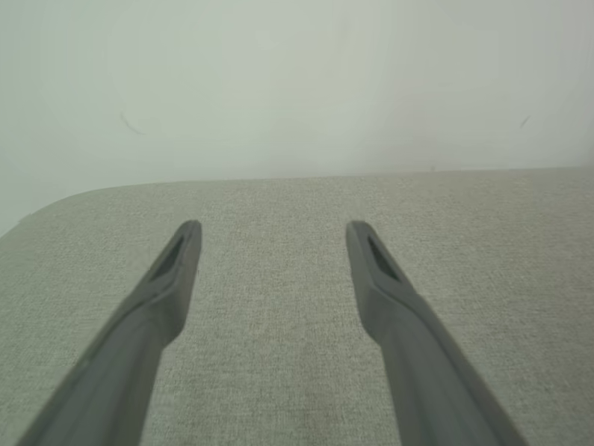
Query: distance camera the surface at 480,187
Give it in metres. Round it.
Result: Roughly 0.35 metres.
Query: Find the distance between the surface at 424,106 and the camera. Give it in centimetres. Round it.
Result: Roughly 50 centimetres.
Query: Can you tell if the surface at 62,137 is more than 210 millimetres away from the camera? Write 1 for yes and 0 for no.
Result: 1
